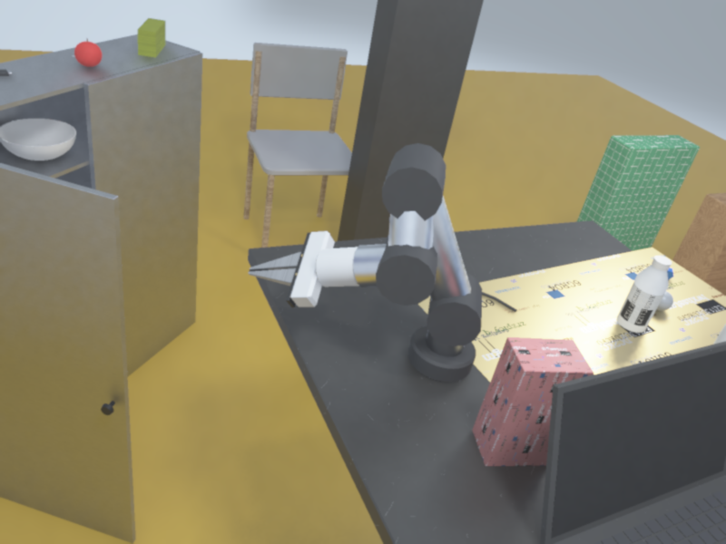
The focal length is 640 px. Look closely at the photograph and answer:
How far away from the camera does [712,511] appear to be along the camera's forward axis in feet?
2.755

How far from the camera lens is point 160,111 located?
70.89 inches

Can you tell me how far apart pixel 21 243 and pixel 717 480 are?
124.4 cm

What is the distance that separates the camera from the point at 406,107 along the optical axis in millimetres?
2387

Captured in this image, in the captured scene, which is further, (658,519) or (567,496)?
(658,519)

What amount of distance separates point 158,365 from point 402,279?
1602 millimetres

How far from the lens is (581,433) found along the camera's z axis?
736mm

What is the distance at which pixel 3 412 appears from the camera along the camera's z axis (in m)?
1.512

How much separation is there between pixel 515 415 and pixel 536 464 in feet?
0.373

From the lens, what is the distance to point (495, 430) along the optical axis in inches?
32.77

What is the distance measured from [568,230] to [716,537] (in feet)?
2.662

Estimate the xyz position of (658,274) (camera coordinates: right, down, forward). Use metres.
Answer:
(0.523, 0.004, 1.127)

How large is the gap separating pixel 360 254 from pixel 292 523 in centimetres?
118.7

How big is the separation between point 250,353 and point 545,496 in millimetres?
1727

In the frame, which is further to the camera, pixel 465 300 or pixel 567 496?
pixel 465 300

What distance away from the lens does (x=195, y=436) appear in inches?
78.42

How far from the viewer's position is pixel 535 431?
0.829 metres

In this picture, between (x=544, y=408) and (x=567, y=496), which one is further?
(x=544, y=408)

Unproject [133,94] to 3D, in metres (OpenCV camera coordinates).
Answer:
(-0.605, -0.468, 1.680)

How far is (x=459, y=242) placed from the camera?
135.8 centimetres

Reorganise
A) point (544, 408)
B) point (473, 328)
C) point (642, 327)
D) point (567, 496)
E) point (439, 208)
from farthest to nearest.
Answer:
point (642, 327)
point (473, 328)
point (439, 208)
point (544, 408)
point (567, 496)

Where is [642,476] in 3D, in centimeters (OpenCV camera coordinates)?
(35.5, 26.0, 80.9)

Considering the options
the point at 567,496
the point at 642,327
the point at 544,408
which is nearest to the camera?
the point at 567,496
